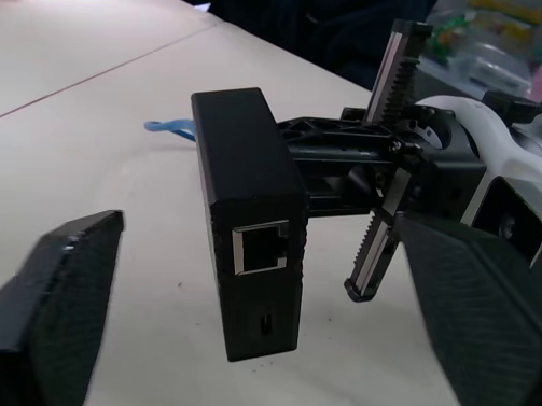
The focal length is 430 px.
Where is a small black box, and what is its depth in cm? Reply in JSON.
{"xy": [249, 179], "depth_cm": 10.3}
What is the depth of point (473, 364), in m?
0.071
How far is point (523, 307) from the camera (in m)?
0.062
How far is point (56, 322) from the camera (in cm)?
6.6
